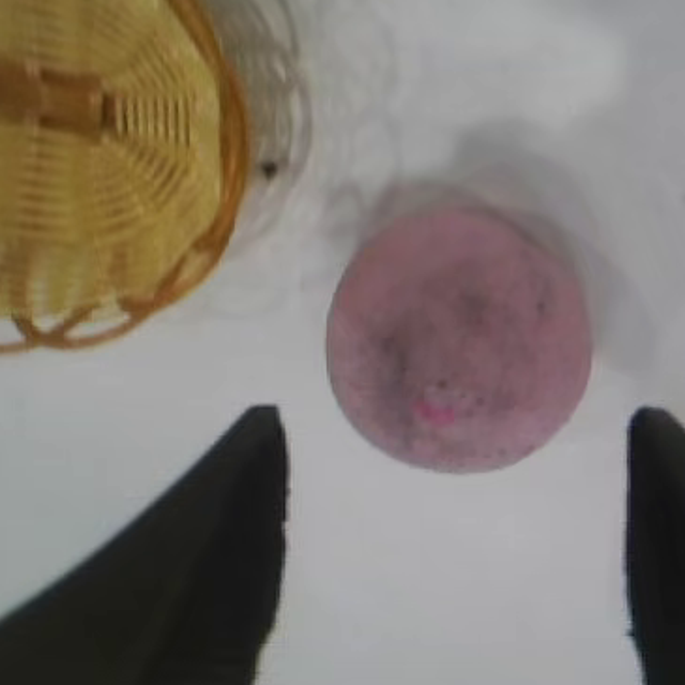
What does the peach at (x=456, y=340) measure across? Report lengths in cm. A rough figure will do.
Roughly 6 centimeters.
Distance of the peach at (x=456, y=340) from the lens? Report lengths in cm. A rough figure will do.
The depth is 20 centimeters.
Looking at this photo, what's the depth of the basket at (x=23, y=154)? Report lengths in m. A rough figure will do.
Approximately 0.25 meters.
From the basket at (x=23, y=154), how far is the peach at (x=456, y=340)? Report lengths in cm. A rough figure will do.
The distance is about 13 centimeters.
